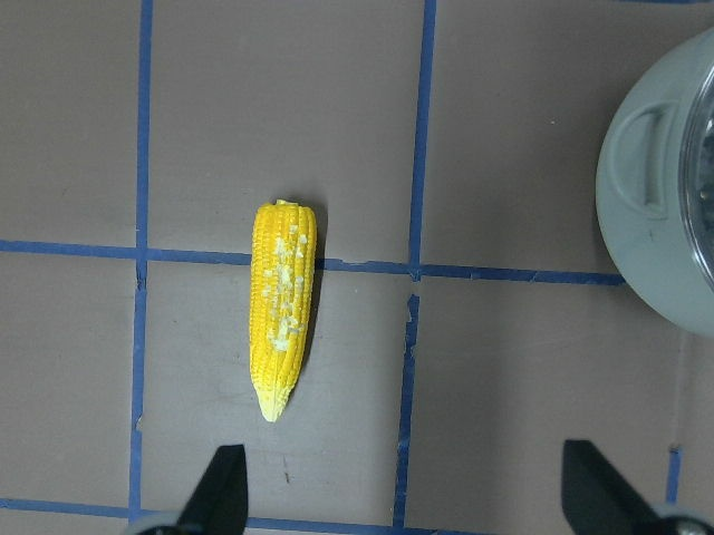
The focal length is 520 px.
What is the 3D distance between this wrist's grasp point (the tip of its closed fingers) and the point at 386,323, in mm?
292

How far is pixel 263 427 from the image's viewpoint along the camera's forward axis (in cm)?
46.2

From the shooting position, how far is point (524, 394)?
0.453 m

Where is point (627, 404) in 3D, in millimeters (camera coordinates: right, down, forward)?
(233, 118, 451)

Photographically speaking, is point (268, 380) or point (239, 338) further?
point (239, 338)

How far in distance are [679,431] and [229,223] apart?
43.4 centimetres

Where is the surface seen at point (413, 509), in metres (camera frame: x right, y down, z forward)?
(0.048, 0.216, 0.463)

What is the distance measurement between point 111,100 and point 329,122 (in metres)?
0.189

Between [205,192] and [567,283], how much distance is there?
1.055ft

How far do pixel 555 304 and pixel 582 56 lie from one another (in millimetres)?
210

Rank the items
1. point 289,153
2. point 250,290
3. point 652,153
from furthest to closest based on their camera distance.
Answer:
1. point 289,153
2. point 250,290
3. point 652,153

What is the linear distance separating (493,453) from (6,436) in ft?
1.446

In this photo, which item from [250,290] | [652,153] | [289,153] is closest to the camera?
[652,153]

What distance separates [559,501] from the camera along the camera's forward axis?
1.504ft

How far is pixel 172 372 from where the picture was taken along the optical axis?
46.1 centimetres

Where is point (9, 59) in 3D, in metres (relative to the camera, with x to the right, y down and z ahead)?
(-0.303, -0.181, 0.444)

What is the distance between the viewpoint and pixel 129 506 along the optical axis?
471 millimetres

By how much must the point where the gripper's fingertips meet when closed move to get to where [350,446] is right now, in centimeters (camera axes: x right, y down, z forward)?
(-2.1, 10.0, 30.1)

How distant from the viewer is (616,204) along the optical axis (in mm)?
379

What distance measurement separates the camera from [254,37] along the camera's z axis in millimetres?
437

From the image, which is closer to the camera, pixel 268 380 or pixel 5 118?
pixel 268 380

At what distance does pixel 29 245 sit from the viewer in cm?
45.5

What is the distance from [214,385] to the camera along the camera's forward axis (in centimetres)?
46.1

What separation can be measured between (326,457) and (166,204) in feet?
0.866

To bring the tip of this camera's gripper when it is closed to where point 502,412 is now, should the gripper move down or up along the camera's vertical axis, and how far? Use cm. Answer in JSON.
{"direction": "down", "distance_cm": 6.9}

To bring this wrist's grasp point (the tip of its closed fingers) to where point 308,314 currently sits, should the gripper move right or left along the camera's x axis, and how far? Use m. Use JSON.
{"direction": "left", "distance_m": 0.055}
